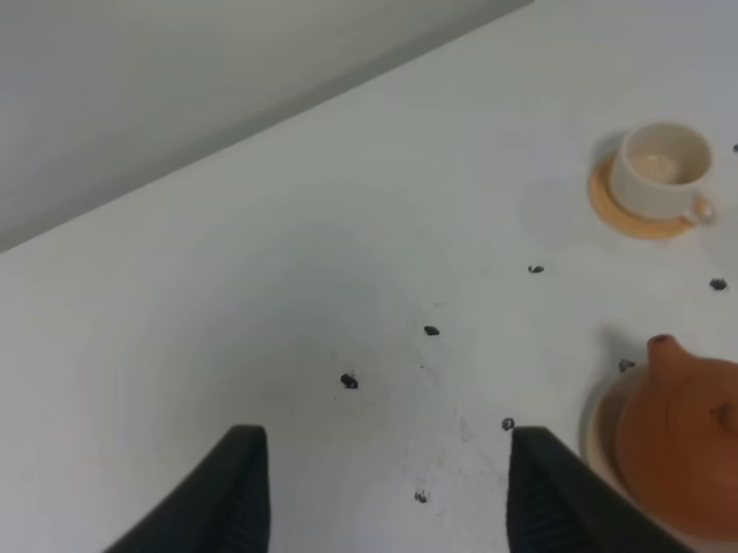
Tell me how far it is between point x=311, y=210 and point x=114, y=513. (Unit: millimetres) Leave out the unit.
228
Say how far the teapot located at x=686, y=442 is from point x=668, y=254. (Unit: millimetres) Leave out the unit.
141
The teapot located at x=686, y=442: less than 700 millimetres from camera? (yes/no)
Yes.
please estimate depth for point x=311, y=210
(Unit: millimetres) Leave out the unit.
495
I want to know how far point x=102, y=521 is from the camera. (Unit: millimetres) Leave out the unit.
401
